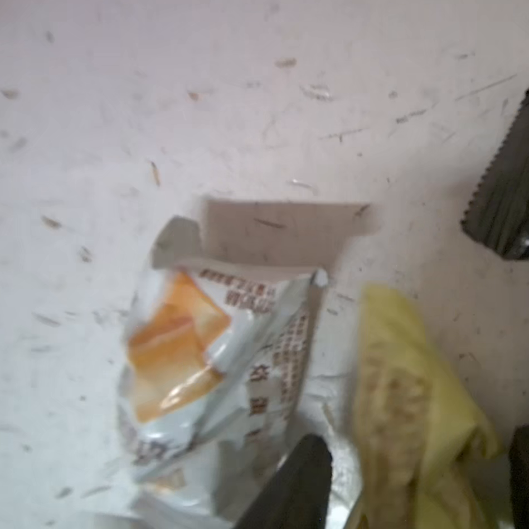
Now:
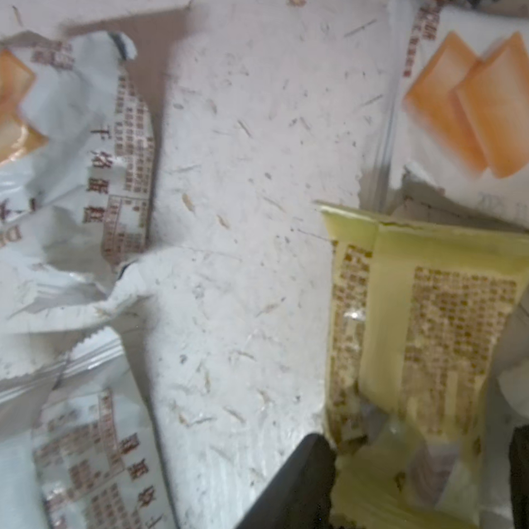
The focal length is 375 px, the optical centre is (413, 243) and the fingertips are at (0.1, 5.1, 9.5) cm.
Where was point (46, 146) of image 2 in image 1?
[222, 382]
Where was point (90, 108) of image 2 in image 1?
[267, 332]
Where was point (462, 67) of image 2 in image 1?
out of view
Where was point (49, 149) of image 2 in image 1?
[223, 383]
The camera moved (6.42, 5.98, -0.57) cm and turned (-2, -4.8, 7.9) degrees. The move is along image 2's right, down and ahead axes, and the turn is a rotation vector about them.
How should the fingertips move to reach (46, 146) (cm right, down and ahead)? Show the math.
Same point in image 1: (222, 382)
Lens distortion: small
With the camera's turn undone = (222, 382) rotated by (2, 4.8, -7.9) degrees = (281, 384)
Shift in y = 384 - 146 = 238 px
Pixels from centre = 384 - 243 = 141 px
Depth = (focal length × move down - pixels from centre × move ahead) / shift = (375 × 5.98 - 141 × (-0.57)) / 238 = (2242.5 - (-80.37)) / 238 = 2322.87 / 238 = 9.8 cm
Right of the camera ≈ -9.6 cm
Down from the camera ≈ -2.3 cm
From the fingertips = (right, down, depth) - fingertips = (-9.6, -2.3, 9.8) - (0.1, 5.1, 9.5) = (-9.7, -7.4, 0.3) cm
Between the fingers? no
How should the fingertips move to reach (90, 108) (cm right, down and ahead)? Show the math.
Same point in image 1: (267, 332)
Lens distortion: small
With the camera's turn undone = (267, 332) rotated by (2, 4.8, -7.9) degrees = (315, 332)
Shift in x = 315 - 90 = 225 px
Pixels from centre = 315 - 413 = -98 px
Depth = (focal length × move right - pixels from centre × move ahead) / shift = (375 × 6.42 - (-98) × (-0.57)) / 225 = (2407.5 - 55.86) / 225 = 2351.64 / 225 = 10.5 cm
Right of the camera ≈ -9.1 cm
Down from the camera ≈ -3.5 cm
From the fingertips = (right, down, depth) - fingertips = (-9.1, -3.5, 10.5) - (0.1, 5.1, 9.5) = (-9.2, -8.6, 1.0) cm
Between the fingers? no
